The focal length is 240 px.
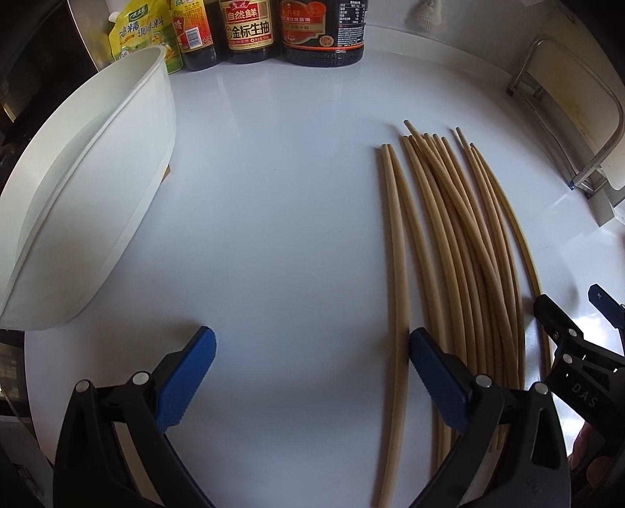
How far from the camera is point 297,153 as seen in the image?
154mm

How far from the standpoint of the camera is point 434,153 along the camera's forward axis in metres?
0.153

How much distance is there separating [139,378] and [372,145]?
0.191m

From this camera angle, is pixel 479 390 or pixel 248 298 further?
pixel 248 298

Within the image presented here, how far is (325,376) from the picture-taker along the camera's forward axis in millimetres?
108

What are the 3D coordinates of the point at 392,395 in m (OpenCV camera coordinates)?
(0.041, 0.068, 0.103)

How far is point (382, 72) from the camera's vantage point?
8.10 inches

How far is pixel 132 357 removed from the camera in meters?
0.107

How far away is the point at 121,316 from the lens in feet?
0.378

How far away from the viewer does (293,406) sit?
0.336ft

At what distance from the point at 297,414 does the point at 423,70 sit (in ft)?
1.272

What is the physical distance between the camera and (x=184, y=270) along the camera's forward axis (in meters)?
0.126

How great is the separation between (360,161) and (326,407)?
0.151m

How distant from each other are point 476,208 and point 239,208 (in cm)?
15.9

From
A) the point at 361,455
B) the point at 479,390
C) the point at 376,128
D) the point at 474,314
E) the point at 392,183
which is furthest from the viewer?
the point at 376,128

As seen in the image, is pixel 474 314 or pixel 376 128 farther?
pixel 376 128

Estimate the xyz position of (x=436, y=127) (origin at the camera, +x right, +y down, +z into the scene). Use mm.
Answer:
(113, -122, 170)
